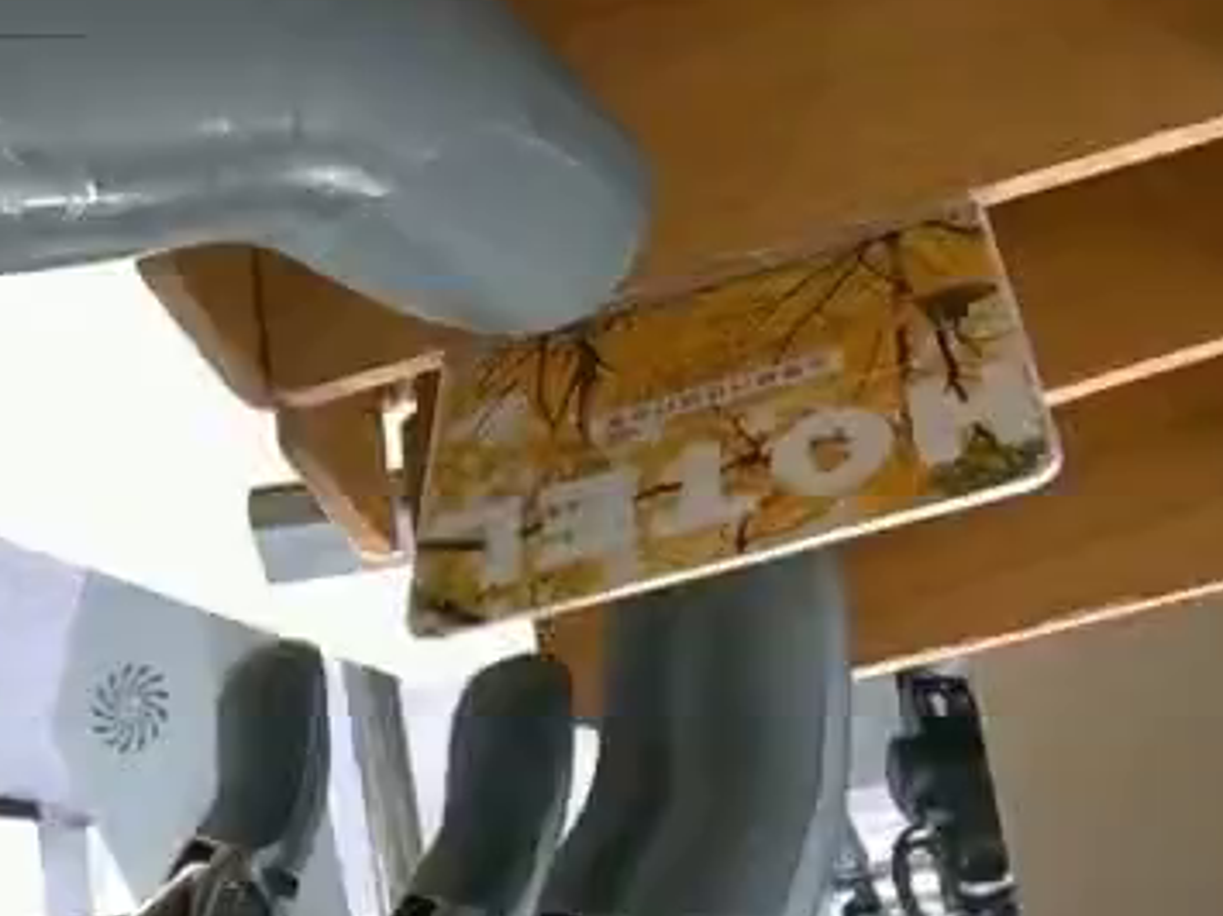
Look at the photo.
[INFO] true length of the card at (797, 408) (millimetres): 54
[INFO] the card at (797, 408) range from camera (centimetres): 12.8
